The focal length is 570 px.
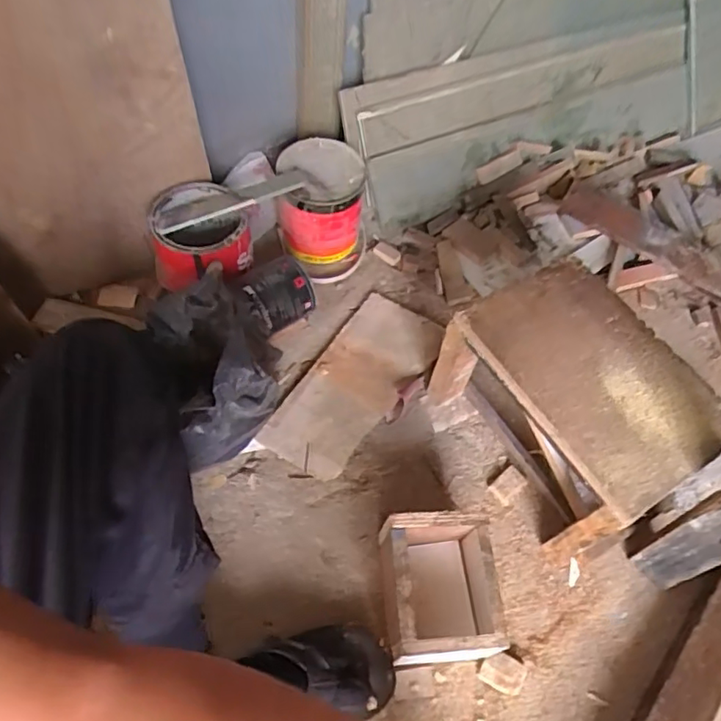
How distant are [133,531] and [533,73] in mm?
1124

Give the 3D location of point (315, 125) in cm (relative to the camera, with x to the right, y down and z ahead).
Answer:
(-9.9, -51.7, 125.2)

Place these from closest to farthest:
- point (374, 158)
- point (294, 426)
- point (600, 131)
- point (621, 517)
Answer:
point (621, 517), point (294, 426), point (374, 158), point (600, 131)

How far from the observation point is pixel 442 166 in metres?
1.091

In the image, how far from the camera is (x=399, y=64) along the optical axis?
3.642ft

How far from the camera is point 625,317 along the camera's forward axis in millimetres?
768

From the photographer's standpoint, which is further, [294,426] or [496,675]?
[294,426]

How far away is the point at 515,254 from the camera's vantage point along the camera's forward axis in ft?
3.624

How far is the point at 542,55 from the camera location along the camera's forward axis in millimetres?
1151

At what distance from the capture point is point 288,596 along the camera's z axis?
734mm

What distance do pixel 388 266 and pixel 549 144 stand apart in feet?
1.440

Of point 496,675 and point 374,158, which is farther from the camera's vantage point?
point 374,158

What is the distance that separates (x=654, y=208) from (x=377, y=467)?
0.827 metres

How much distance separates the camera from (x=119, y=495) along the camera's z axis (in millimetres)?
529

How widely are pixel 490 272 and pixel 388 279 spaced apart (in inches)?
7.88

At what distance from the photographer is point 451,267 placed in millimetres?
1055

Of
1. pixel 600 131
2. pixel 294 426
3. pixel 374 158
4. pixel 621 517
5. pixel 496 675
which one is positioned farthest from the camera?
pixel 600 131

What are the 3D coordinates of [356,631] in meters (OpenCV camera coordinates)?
(-0.005, 0.339, 0.713)

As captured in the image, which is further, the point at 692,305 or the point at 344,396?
the point at 692,305

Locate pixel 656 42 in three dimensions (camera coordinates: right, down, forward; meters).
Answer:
(0.656, -0.704, 1.261)

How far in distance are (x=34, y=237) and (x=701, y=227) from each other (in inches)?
48.90

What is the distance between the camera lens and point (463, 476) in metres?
0.851

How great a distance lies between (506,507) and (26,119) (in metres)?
0.855
